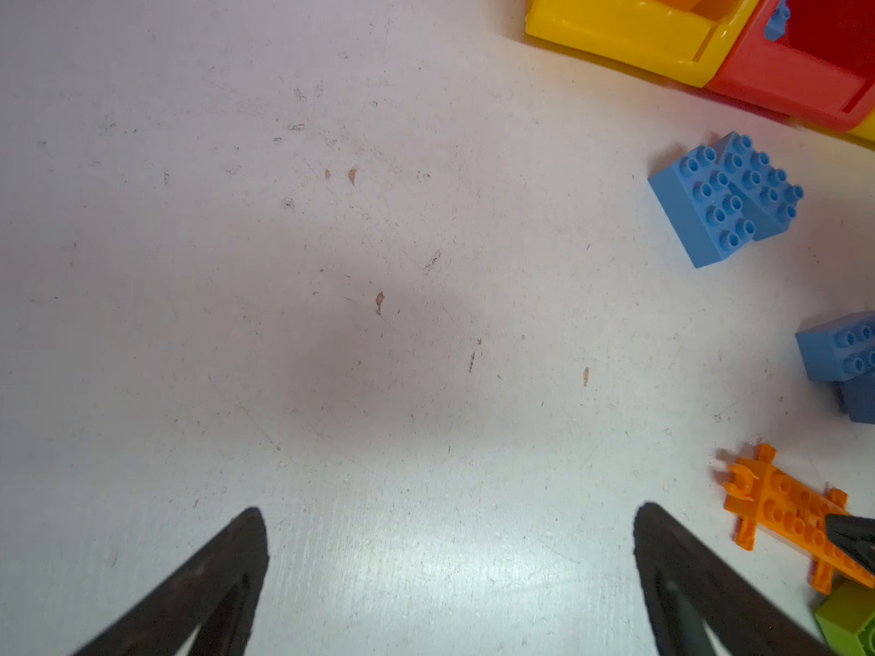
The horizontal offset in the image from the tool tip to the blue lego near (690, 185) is 15 centimetres to the right.
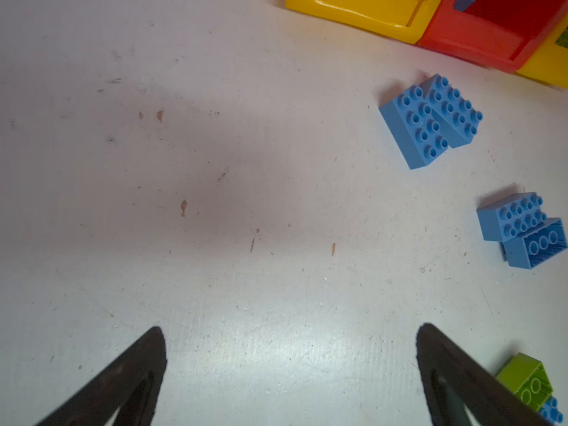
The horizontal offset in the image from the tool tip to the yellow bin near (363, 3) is 6 centimetres to the right.
